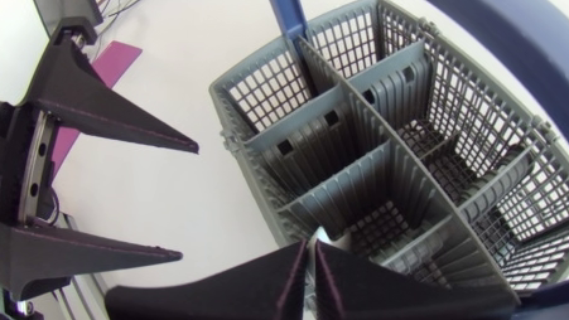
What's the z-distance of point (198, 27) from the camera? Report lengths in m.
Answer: approx. 0.488 metres
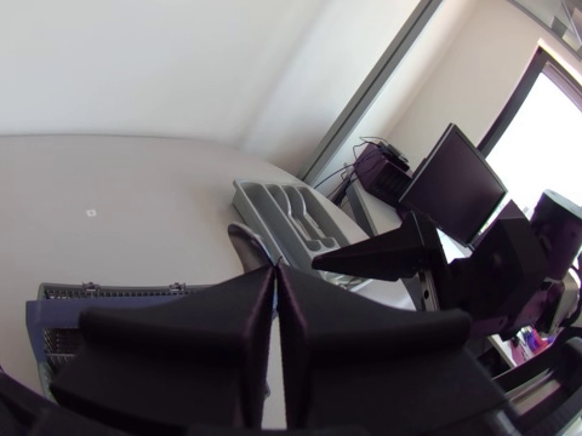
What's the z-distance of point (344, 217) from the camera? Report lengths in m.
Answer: approx. 0.993 metres
